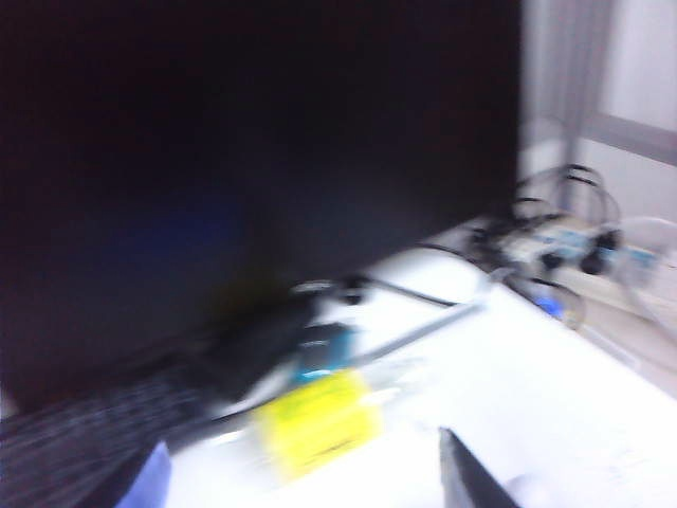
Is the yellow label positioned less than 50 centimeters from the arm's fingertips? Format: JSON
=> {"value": true}
